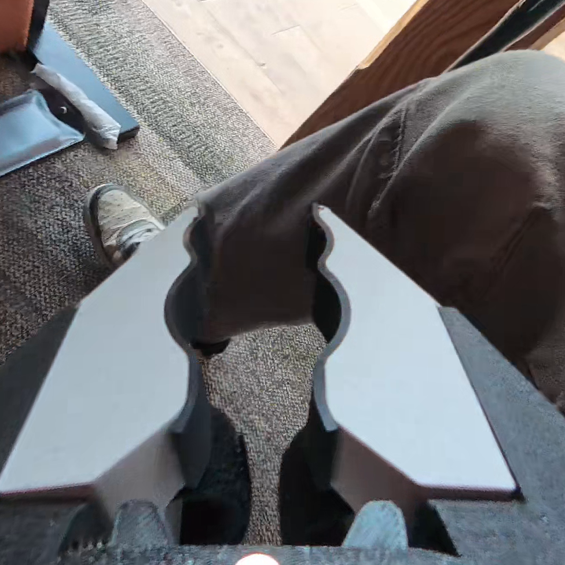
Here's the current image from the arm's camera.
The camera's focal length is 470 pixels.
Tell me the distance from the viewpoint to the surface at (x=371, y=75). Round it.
30 inches
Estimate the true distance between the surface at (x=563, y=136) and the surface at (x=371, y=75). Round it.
23 inches
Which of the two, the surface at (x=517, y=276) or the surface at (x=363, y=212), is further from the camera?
the surface at (x=363, y=212)
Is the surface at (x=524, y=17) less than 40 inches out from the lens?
yes
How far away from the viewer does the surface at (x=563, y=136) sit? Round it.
10 inches
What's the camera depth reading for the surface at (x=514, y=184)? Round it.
10 inches
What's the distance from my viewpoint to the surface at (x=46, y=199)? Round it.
27 inches
